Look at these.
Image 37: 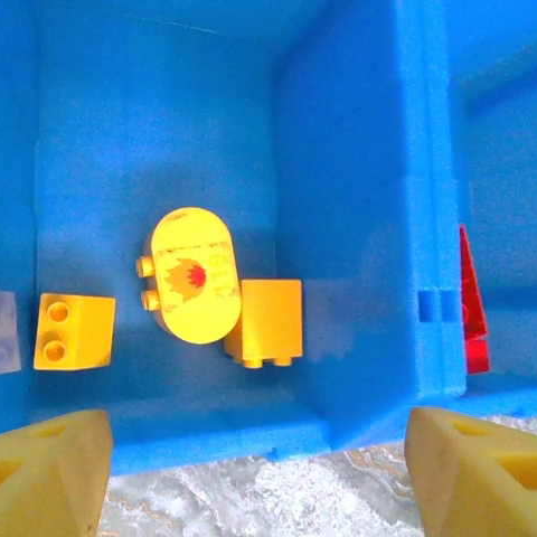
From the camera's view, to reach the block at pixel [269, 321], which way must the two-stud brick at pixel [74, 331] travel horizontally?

right

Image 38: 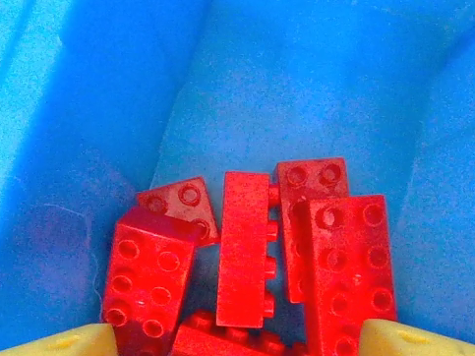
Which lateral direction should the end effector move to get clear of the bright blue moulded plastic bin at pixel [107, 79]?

right

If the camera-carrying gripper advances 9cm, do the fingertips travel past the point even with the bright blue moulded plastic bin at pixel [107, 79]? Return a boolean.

true

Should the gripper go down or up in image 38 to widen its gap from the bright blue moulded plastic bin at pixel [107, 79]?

down

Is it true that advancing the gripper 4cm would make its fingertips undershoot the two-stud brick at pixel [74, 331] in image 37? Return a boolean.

true

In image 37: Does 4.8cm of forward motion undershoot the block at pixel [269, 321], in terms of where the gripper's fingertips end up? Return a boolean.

true

